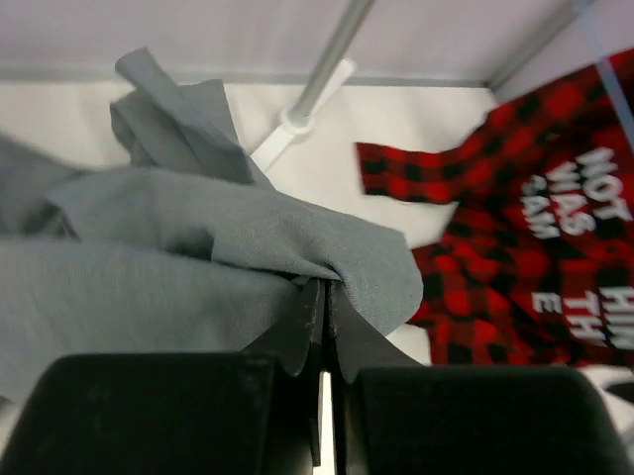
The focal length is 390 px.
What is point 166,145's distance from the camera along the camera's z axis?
0.434m

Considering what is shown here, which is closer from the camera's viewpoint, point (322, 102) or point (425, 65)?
point (322, 102)

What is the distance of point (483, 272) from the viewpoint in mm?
625

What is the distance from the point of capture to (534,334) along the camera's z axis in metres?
0.605

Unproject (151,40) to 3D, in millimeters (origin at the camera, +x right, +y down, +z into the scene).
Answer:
(-238, -276, 532)

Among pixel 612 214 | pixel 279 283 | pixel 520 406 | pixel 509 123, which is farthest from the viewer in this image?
pixel 509 123

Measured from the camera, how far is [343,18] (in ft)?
1.434

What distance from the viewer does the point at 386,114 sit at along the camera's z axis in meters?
0.717

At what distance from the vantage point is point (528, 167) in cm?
61.4

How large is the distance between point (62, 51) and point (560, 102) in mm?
685

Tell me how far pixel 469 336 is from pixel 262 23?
54.9 centimetres

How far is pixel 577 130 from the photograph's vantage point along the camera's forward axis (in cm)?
55.1

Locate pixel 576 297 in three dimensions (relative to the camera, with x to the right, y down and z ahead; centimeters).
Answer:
(35.1, 8.2, 53.0)

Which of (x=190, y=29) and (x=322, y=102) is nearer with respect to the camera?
(x=190, y=29)

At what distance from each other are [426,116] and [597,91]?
301mm

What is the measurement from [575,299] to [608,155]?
7.97 inches

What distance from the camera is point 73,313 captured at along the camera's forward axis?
0.588 feet

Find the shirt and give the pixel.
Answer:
(198, 228)
